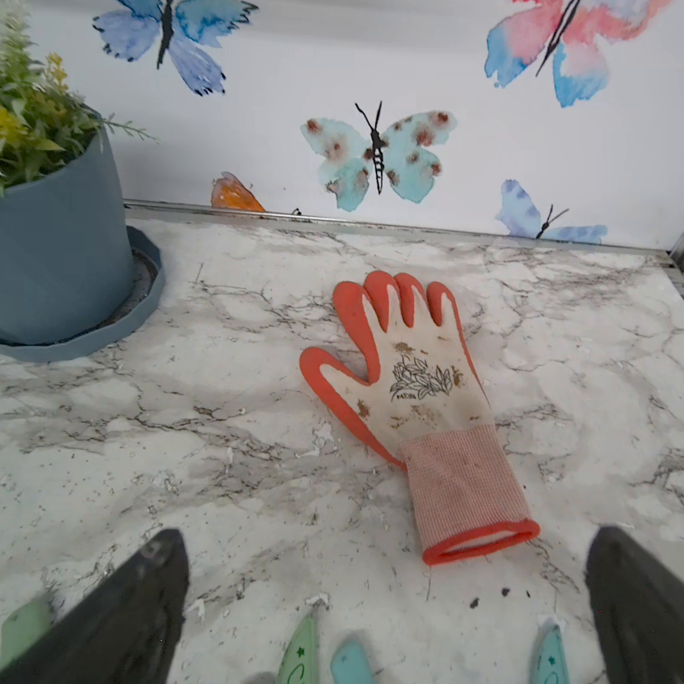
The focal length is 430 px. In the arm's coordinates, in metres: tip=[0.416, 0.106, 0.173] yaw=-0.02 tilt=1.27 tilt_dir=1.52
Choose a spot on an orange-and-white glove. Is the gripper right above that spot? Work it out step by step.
Orange-and-white glove: at (419, 413)
Where the gripper would land: (344, 680)
Error right in the picture ≈ 0.041 m
Error up in the picture ≈ 0.131 m
Picture right, in the arm's axes = (cos(yaw), sin(yaw)) = (cos(-0.02), sin(-0.02)) = (1.000, -0.020)
Picture up, in the arm's axes = (-sin(yaw), cos(yaw)) = (0.020, 1.000)
Move = error right × picture right + error up × picture up = 0.041 × (1.000, -0.020) + 0.131 × (0.020, 1.000) = (0.044, 0.130) m
Target = tip + move = (0.416, 0.106) + (0.044, 0.130) = (0.460, 0.236) m
Length of the move = √(0.044² + 0.130²) = 0.137 m
Lined up (within 0.02 m)? 0.137 ≥ 0.02, so no
